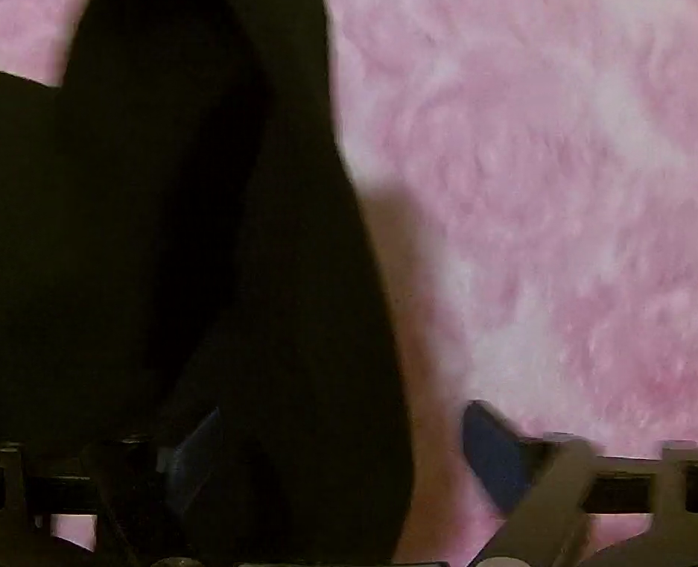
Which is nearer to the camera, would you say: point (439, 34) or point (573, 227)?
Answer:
Point (573, 227) is in front.
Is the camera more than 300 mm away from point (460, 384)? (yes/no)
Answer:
No.
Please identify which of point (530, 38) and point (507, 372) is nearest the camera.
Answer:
Point (507, 372) is nearer.
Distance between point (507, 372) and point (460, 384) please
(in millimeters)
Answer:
My estimate is 21 mm.
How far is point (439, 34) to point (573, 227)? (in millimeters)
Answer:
135 mm or so.
